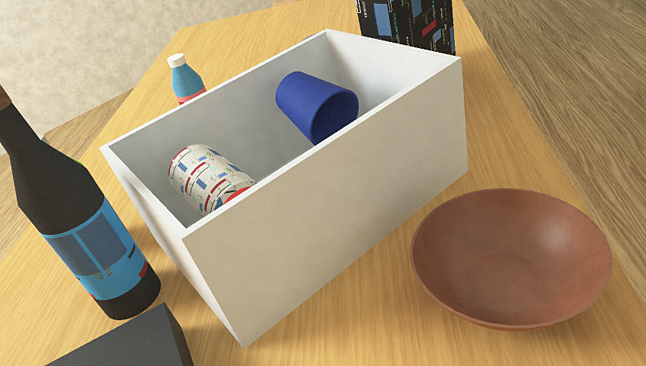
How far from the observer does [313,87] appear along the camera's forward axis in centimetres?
62.5

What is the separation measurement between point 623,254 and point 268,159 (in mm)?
1321

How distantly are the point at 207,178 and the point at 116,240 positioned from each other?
126 millimetres

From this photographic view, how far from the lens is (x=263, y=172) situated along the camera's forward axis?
76.6 cm

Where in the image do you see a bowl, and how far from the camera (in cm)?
[511,259], 52.7 cm

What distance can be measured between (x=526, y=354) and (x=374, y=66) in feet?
1.402

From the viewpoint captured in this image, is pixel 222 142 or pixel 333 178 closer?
pixel 333 178

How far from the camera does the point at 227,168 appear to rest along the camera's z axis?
564 mm

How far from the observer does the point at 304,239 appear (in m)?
0.515

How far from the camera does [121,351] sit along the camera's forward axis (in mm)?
493

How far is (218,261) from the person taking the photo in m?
0.454

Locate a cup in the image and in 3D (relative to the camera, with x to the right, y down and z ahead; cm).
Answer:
(308, 100), at (-1.9, -10.6, 61.6)

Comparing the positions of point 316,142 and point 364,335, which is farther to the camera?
point 316,142

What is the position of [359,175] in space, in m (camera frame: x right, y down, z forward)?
(0.040, -0.008, 0.533)

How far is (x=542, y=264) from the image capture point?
511mm

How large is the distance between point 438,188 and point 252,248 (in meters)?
0.283

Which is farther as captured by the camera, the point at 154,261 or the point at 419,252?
the point at 154,261

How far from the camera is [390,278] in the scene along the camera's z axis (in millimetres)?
550

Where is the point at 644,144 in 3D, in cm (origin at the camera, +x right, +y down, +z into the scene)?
(127.8, -15.3, 190.0)
